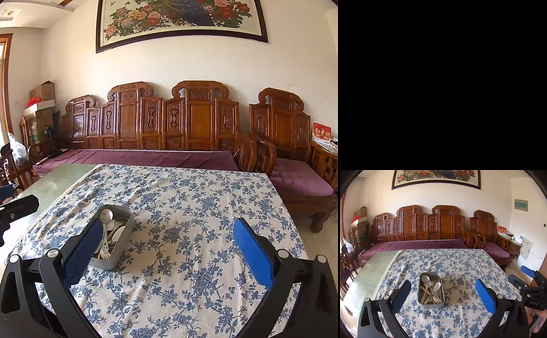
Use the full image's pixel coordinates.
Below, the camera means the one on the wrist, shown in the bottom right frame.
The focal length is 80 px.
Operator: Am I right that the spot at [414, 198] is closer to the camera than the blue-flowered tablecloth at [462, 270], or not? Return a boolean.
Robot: False
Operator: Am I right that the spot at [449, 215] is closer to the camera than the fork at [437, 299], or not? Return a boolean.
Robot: False
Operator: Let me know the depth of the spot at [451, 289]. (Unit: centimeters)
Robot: 42.8cm.
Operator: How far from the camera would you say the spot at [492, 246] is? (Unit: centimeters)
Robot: 125.6cm.
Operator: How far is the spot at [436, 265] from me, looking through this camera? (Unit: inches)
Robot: 24.3in.
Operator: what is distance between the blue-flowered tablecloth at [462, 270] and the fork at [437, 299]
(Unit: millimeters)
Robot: 304mm.
